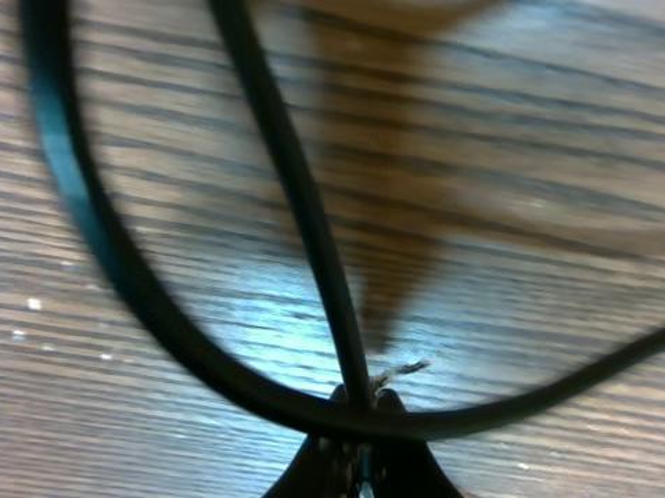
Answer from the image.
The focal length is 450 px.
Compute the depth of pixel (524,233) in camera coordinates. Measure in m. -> Around 0.091 m.
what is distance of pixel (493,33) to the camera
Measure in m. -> I'd say 0.076 m.
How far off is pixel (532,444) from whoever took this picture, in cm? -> About 11.5 cm.
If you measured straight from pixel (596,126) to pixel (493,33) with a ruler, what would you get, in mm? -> It's about 26 mm.
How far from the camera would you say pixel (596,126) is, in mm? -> It's 81 mm away.
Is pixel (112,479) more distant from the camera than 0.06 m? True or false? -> true
